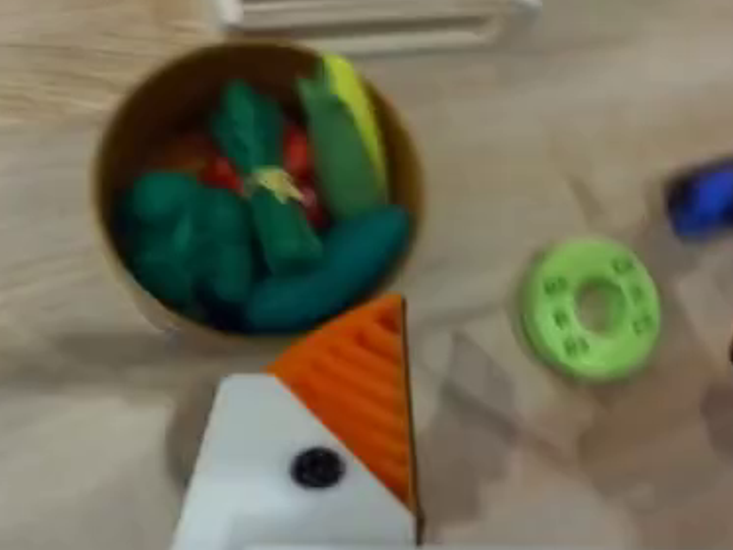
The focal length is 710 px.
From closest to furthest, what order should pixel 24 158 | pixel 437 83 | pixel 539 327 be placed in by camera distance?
pixel 24 158 → pixel 539 327 → pixel 437 83

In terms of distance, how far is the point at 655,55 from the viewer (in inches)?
19.74

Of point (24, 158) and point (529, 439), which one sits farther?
point (529, 439)

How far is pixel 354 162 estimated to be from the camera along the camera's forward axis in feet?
1.049

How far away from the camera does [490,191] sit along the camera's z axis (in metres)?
0.444

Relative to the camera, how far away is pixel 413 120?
0.440 m

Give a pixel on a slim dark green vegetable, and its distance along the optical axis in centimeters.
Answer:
[323, 275], 31.5 centimeters

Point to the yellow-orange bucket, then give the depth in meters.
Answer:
(134, 118), 0.306 meters

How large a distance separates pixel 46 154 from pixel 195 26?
0.358 ft

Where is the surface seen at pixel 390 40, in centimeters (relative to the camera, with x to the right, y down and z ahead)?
(1.5, -14.1, 43.4)

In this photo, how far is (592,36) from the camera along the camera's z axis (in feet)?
1.609

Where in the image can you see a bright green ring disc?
[592,305]

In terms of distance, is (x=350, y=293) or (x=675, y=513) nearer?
(x=350, y=293)

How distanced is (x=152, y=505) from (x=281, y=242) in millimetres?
153

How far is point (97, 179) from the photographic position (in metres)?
0.286

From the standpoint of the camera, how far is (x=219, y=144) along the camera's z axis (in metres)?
0.349

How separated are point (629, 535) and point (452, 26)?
33.1cm

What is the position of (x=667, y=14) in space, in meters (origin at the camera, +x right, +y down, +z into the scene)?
(0.219, -0.189, 0.513)

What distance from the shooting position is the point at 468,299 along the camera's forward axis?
42.5cm

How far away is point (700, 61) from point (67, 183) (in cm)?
43.2
